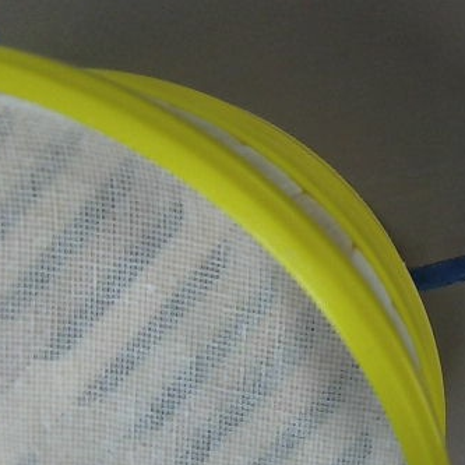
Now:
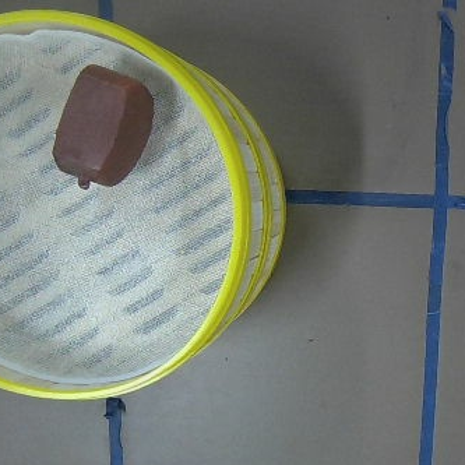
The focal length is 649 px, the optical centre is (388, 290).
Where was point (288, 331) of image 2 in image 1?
out of view
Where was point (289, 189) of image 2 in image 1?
[416, 266]
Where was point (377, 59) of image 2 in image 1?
out of view
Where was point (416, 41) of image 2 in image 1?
out of view
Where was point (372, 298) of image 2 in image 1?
out of view
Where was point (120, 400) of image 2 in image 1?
out of view
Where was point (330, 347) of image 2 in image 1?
out of view
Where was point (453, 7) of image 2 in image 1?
out of view
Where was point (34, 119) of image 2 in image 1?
out of view
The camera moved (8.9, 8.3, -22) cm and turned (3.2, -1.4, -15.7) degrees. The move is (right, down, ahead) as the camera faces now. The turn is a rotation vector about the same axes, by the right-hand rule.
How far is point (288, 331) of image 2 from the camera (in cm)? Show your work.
Same point in image 1: out of view, so can't triangulate
Depth ≈ 49.6 cm
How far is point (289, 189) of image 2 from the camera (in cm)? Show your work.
Same point in image 1: (416, 266)
Lens distortion: small
Corrected for the turn = (416, 266) rotated by (-3.2, 1.4, 15.7) degrees = (432, 312)
Shift in x = 432 - 289 = 143 px
Pixels from centre = 432 - 388 = 44 px
Depth = (focal length * move right - pixels from centre * move ahead) / shift = (649 * 8.9 - 44 * (-22)) / 143 = (5776.1 - (-968)) / 143 = 6744.1 / 143 = 47.2 cm
